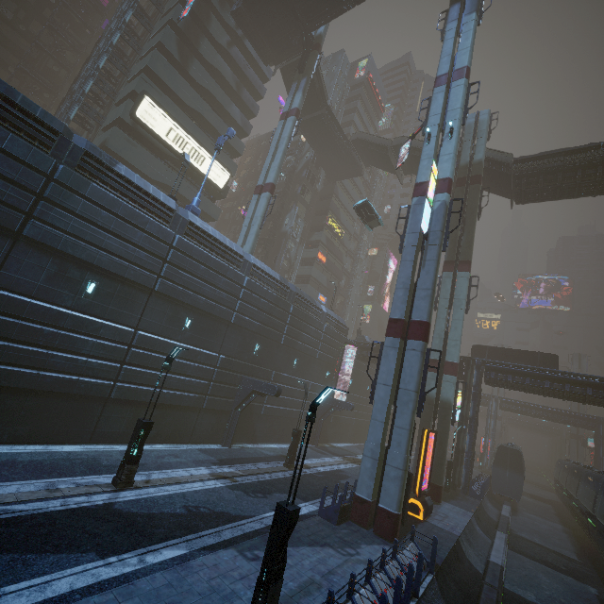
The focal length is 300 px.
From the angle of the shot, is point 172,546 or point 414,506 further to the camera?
point 414,506

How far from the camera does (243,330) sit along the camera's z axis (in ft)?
74.9

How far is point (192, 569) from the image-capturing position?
27.2ft

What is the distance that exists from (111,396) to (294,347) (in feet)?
49.8

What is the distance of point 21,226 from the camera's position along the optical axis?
491 inches

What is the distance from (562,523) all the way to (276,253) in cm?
4415

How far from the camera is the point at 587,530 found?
23734mm

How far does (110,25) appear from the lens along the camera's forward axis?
33.4 metres

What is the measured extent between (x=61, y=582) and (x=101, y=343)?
10.4 metres

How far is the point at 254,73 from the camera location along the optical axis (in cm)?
3703

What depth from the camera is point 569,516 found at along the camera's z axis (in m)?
35.8

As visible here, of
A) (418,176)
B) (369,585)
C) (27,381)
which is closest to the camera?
(369,585)

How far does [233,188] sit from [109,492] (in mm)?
52923

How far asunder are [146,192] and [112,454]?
13667 millimetres

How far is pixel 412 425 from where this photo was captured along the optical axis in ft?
48.0

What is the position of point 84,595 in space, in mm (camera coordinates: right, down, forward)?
(-4750, 6419, 6594)

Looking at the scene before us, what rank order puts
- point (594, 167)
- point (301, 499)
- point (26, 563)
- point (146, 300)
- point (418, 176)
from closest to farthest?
point (26, 563) < point (301, 499) < point (146, 300) < point (418, 176) < point (594, 167)

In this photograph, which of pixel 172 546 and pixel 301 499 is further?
pixel 301 499

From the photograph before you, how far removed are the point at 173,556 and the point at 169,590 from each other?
52.4 inches

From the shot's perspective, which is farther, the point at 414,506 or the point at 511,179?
the point at 511,179

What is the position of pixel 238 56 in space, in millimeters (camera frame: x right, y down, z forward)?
(-7376, -28467, 34969)

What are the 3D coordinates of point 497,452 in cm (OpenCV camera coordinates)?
(2089, 1606, 3222)

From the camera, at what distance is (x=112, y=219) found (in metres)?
15.1
